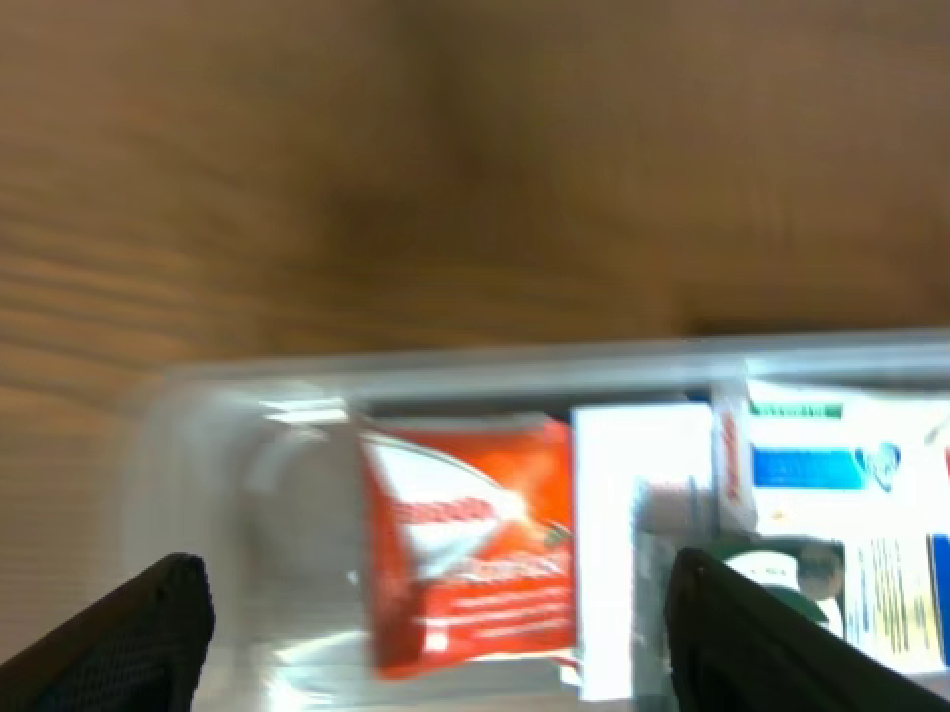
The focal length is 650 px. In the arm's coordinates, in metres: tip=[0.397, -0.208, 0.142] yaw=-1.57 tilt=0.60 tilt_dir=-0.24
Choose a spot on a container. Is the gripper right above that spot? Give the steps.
Container: at (240, 477)
Where the gripper would land: (353, 495)
Offset right in the image ≈ -0.042 m
Offset up in the image ≈ 0.007 m
Image right, in the arm's axes = (cos(yaw), sin(yaw)) = (cos(-1.57), sin(-1.57)) = (0.001, -1.000)
Image up, in the arm's axes = (-sin(yaw), cos(yaw)) = (1.000, 0.001)
Move = offset right * image right + offset up * image up = -0.042 * (0.001, -1.000) + 0.007 * (1.000, 0.001) = (0.007, 0.042) m
New position = tip + move = (0.397, -0.208) + (0.007, 0.042) = (0.404, -0.166) m
Distance to move = sqrt(0.007^2 + 0.042^2) = 0.043 m
Lined up (within 0.02 m)? 0.043 >= 0.02, so no
